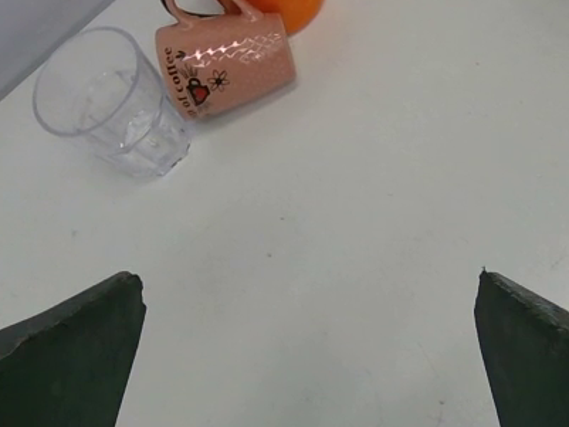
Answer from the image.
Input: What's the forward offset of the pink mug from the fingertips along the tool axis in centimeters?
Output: 24.1 cm
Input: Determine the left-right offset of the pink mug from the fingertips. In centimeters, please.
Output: Left 5.9 cm
